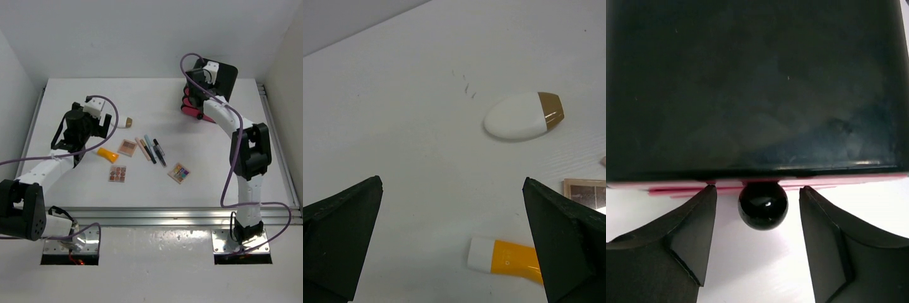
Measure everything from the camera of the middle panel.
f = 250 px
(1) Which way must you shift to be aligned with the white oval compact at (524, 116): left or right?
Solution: Right.
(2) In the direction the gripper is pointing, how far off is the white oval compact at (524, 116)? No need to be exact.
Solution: 0.15 metres.
